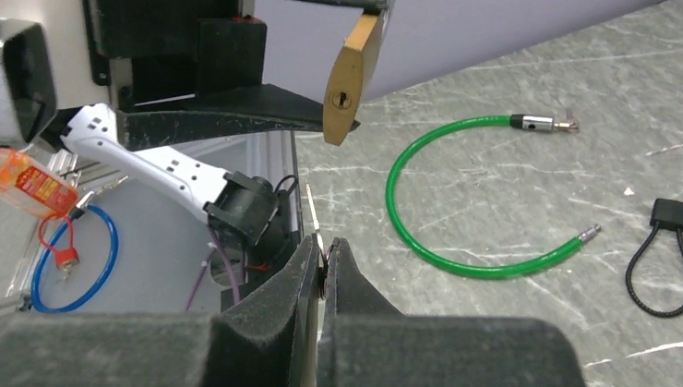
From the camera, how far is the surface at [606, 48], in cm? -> 64.6 cm
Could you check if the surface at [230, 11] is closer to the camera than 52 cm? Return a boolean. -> True
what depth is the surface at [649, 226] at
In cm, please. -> 47.0 cm
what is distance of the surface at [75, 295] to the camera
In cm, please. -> 67.9 cm
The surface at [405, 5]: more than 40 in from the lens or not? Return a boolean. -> False
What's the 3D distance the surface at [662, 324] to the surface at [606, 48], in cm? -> 45.1 cm
